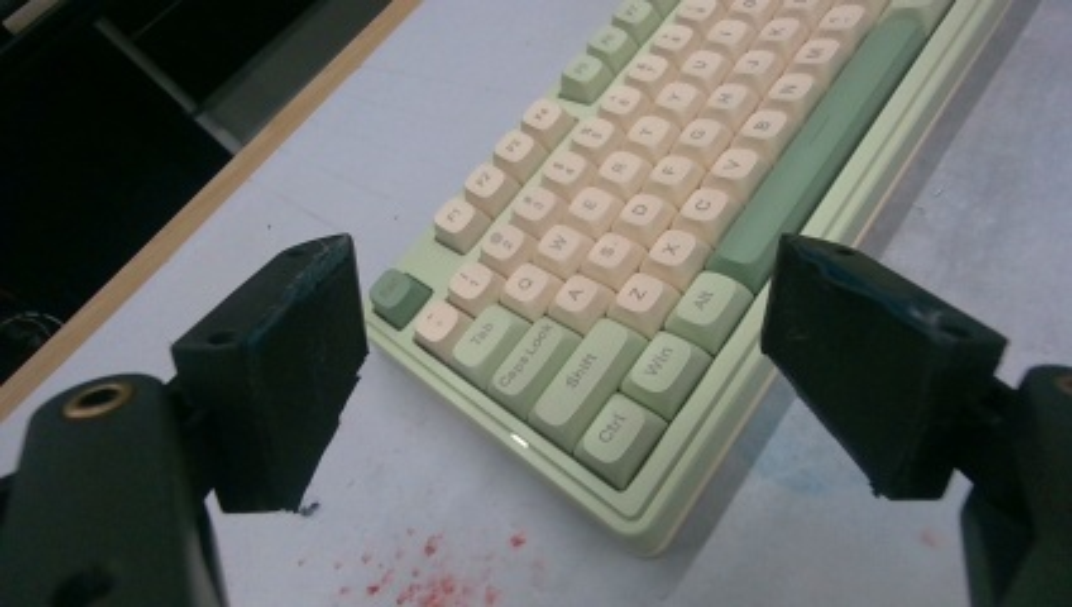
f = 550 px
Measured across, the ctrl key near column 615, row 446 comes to 1.6 cm.
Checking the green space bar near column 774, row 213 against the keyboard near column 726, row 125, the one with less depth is the green space bar.
